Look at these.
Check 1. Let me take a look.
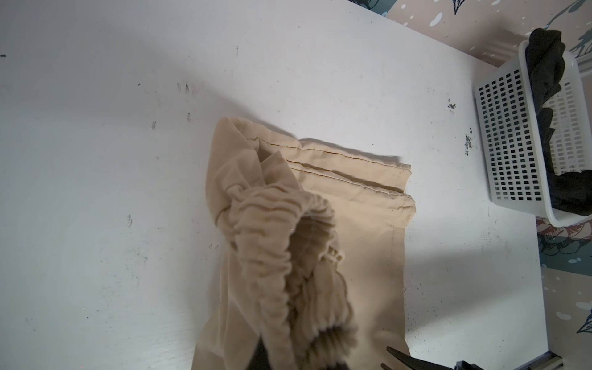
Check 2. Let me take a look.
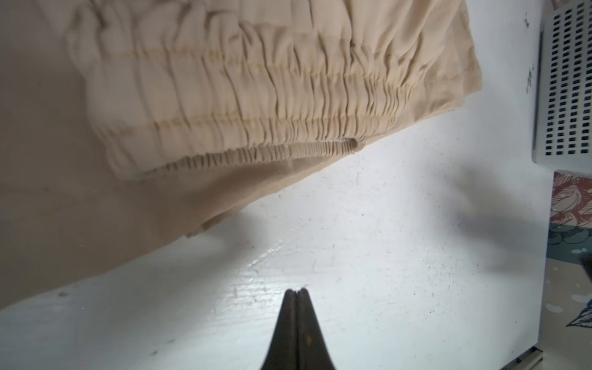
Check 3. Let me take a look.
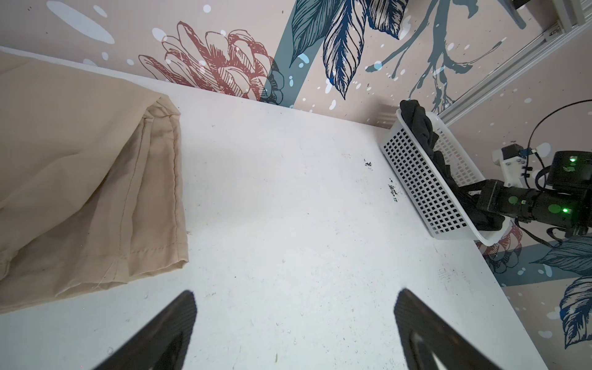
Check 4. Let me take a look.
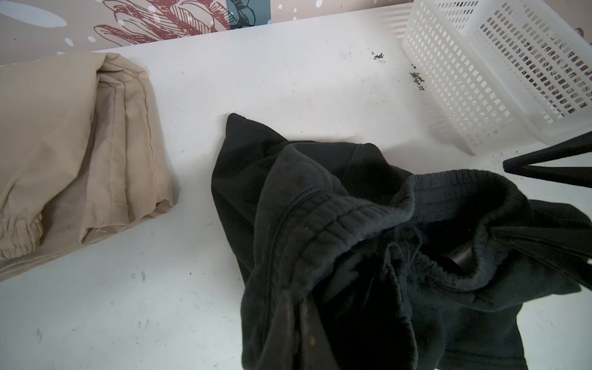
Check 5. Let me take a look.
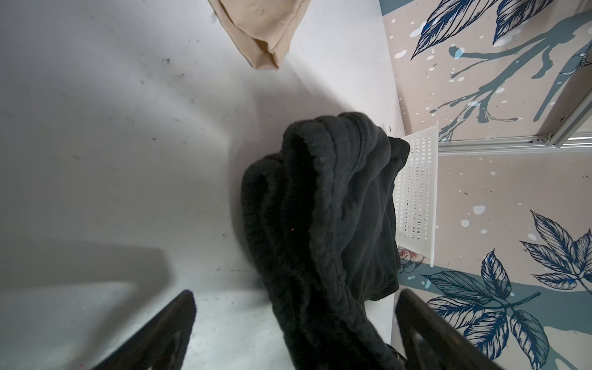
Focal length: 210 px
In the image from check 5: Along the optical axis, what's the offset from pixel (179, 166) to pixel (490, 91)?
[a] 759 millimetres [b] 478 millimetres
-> [b] 478 millimetres
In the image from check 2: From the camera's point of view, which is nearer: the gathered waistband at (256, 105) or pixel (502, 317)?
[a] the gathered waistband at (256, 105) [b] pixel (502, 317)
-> [a] the gathered waistband at (256, 105)
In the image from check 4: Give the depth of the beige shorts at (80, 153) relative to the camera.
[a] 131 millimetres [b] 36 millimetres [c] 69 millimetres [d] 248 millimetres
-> [d] 248 millimetres
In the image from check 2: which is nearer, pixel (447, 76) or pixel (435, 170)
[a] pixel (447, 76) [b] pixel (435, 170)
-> [a] pixel (447, 76)
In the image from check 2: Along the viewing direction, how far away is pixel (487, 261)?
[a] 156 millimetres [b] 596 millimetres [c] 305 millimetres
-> [c] 305 millimetres
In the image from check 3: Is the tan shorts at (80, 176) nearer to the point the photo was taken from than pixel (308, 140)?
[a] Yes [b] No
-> [a] Yes
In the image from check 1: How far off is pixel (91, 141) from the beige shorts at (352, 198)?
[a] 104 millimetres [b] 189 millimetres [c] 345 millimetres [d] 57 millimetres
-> [c] 345 millimetres
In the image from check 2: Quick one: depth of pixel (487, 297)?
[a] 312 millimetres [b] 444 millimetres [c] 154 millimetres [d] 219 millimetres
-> [a] 312 millimetres
